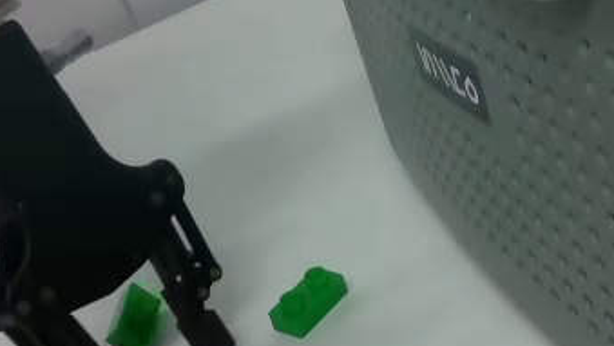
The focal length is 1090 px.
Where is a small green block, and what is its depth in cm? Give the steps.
Position in the image: (319, 292)
Endpoints: (279, 331), (337, 274)
Apparent size = √((337 − 279)² + (331 − 274)²) = 81 px
Physical size ≈ 3.4 cm
Distance from the camera = focal length × physical size ÷ apparent size = 1090 × 3.4 ÷ 81 = 45.8 cm
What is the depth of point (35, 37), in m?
0.776
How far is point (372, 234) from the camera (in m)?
0.480
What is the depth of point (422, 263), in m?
0.451
